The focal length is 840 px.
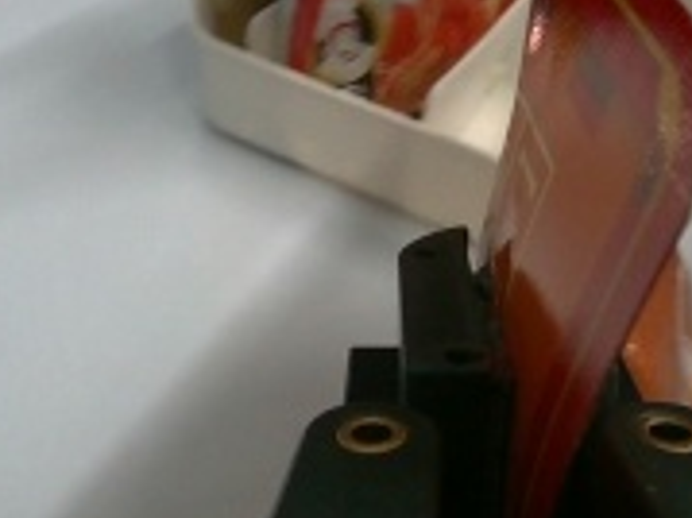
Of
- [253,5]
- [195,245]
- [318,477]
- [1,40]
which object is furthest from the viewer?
[1,40]

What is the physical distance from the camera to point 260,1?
0.358 metres

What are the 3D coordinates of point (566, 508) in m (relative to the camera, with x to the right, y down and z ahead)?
(0.021, 0.024, 0.079)

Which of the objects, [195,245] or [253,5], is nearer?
[195,245]

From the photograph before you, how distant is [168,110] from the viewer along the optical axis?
393 millimetres

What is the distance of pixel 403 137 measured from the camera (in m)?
0.330

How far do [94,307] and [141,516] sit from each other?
3.33 inches

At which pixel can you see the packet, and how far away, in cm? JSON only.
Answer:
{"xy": [589, 199], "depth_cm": 7.0}

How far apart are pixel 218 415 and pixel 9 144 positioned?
0.526ft

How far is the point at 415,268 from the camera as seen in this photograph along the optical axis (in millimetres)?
101

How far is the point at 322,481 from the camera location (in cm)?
6.7

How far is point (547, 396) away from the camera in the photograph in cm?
7.4

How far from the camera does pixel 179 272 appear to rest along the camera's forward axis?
1.054ft

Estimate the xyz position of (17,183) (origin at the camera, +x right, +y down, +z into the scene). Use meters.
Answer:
(-0.130, -0.030, 0.342)

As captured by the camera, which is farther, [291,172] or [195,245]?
[291,172]

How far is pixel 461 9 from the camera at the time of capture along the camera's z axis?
36.3cm

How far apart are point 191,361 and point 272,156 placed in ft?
0.400
